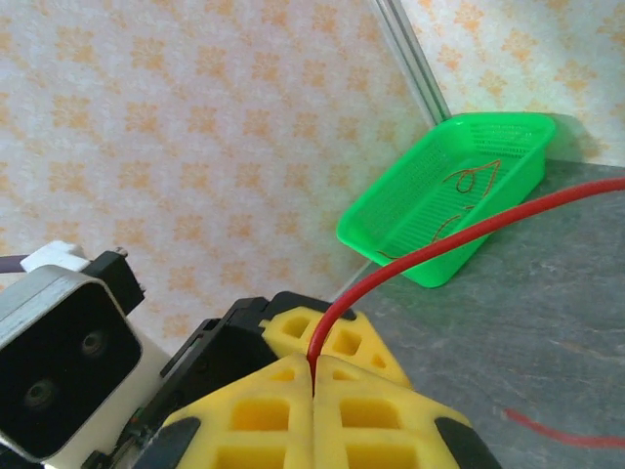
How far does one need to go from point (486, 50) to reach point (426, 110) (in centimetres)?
19.8

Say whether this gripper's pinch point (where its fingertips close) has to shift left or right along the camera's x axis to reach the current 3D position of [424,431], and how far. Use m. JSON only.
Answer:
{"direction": "right", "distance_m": 0.017}

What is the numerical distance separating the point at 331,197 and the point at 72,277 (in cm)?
68.2

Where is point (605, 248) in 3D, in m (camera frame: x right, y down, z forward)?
(0.393, 0.023, 0.513)

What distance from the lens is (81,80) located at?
21.51 inches

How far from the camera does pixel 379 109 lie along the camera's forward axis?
2.553ft

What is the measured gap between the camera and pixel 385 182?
30.68 inches

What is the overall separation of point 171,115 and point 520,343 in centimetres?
60.9

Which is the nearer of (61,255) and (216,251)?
(61,255)

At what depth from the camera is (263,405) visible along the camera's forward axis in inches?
2.79

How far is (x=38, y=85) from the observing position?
1.727 feet

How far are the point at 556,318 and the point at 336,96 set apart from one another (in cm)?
51.7

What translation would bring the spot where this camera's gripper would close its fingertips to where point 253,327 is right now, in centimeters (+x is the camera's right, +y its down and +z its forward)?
(-2.7, 0.5, 6.6)

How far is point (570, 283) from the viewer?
0.51 metres

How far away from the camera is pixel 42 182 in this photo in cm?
55.8

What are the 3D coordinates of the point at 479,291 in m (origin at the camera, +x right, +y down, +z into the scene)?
(0.248, 0.092, 0.577)

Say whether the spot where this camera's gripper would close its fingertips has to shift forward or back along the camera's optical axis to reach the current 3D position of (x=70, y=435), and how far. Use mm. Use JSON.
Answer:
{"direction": "forward", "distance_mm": 19}

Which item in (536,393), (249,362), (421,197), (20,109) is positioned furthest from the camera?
(421,197)

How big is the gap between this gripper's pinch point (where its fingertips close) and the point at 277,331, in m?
0.06

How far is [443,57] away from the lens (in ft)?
2.36

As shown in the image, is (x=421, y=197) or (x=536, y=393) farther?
(x=421, y=197)

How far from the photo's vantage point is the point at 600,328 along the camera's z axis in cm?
44.7

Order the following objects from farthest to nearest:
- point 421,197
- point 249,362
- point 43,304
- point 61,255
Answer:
1. point 421,197
2. point 249,362
3. point 61,255
4. point 43,304

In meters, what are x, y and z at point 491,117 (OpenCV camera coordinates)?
(0.331, -0.215, 0.717)

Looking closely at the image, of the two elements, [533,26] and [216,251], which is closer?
[533,26]

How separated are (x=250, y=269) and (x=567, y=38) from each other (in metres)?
0.63

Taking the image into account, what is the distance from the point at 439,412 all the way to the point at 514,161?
0.76m
